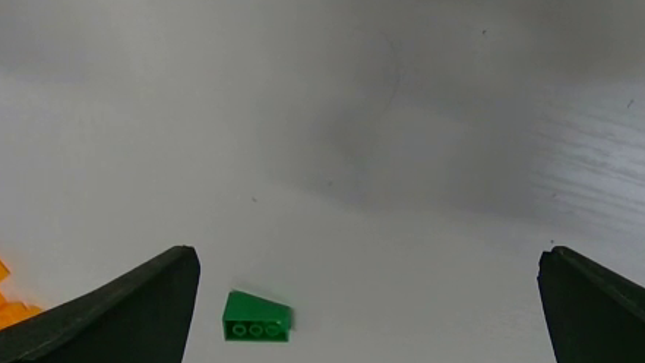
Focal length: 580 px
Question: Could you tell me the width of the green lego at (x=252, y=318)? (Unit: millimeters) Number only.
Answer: 20

